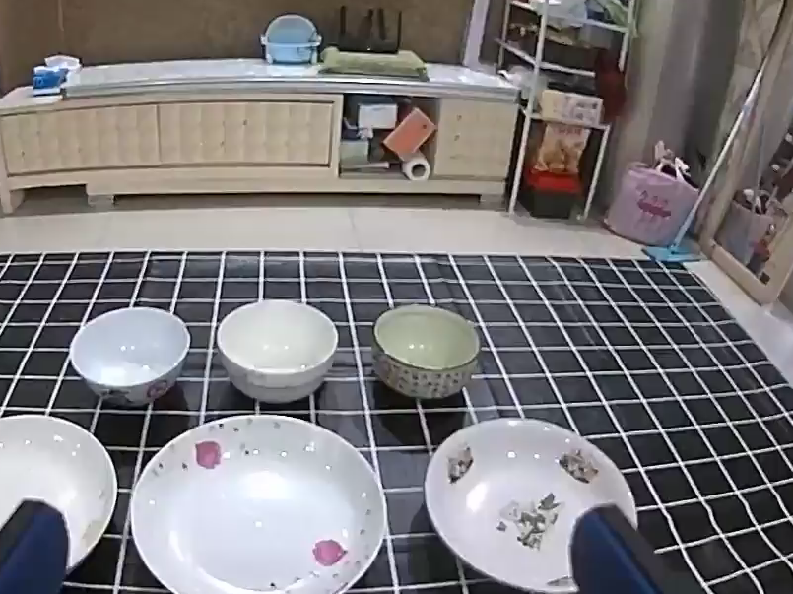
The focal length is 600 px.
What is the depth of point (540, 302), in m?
0.68
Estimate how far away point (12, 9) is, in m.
1.75
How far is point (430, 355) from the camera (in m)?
0.55
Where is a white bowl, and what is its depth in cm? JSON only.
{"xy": [276, 350], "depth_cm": 55.1}
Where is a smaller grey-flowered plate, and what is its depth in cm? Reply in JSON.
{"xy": [524, 499], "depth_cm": 41.5}
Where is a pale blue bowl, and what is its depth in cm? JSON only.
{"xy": [128, 355], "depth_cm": 54.1}
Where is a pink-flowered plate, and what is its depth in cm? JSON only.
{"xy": [256, 514], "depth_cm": 41.2}
